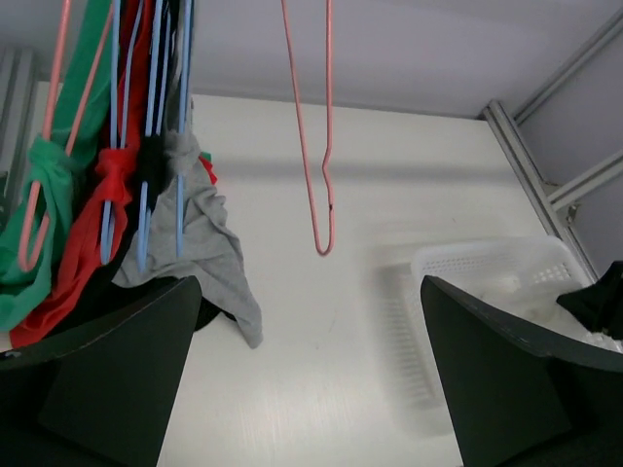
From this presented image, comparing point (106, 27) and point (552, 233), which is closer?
point (106, 27)

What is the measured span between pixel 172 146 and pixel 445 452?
0.569 m

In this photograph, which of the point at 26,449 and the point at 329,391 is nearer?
the point at 26,449

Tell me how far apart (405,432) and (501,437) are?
540 millimetres

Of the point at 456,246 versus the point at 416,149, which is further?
the point at 416,149

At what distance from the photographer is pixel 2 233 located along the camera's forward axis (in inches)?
17.25

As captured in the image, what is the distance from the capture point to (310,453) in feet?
1.678

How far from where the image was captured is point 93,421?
0.079 meters

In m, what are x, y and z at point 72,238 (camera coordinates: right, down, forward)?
(-0.192, 0.000, 0.301)

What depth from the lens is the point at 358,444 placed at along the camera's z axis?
21.09 inches

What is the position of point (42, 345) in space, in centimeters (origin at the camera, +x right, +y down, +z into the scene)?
(-5.8, 2.3, 8.1)

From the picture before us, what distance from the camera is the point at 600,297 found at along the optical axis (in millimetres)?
492

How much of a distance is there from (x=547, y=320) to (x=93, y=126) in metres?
0.716

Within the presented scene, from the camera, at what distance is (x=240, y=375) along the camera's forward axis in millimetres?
530

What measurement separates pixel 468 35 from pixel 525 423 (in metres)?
0.877

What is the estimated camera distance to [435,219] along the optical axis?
2.531ft

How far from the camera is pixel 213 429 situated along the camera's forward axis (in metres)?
0.491
